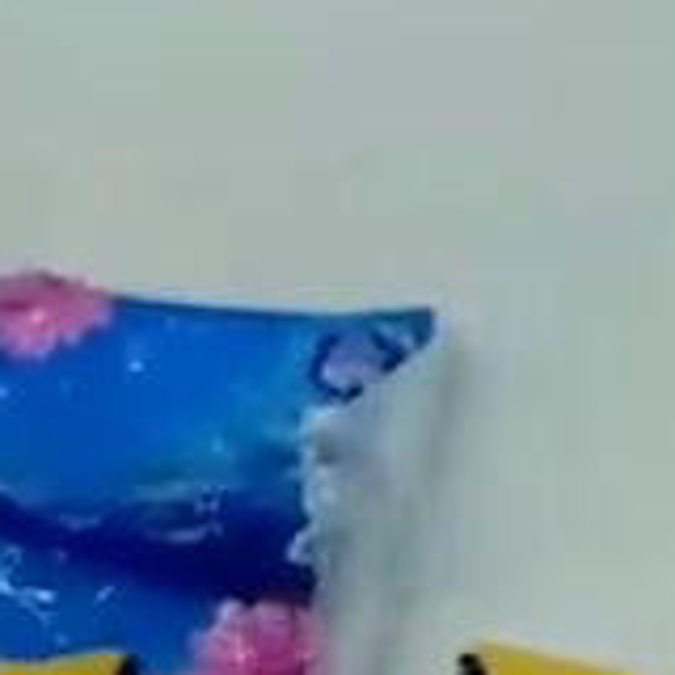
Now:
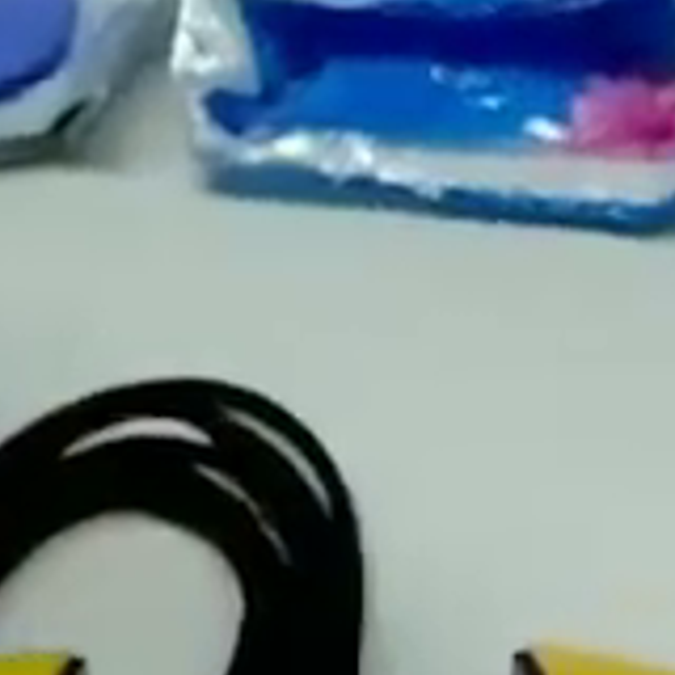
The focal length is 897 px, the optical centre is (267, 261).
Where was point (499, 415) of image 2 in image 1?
out of view
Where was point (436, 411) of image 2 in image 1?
out of view
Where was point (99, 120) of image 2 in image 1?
out of view
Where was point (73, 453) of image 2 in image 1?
out of view
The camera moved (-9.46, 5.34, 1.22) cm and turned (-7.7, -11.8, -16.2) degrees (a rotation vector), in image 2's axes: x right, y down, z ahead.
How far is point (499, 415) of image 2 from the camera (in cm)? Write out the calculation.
Match in image 1: out of view, so can't triangulate
Depth ~ 15.8 cm
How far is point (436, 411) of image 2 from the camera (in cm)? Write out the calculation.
Match in image 1: out of view, so can't triangulate
Depth ~ 16.3 cm
